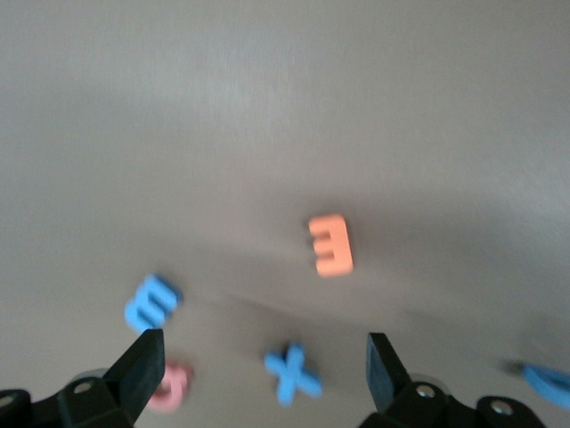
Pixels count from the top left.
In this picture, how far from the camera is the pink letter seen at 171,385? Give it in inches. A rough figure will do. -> 9
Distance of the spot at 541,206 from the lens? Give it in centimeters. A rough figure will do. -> 18
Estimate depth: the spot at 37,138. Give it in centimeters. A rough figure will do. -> 22
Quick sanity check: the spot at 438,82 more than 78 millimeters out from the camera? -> Yep.
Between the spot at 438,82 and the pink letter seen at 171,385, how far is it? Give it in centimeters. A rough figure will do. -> 24
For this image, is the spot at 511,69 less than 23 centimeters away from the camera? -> Yep.
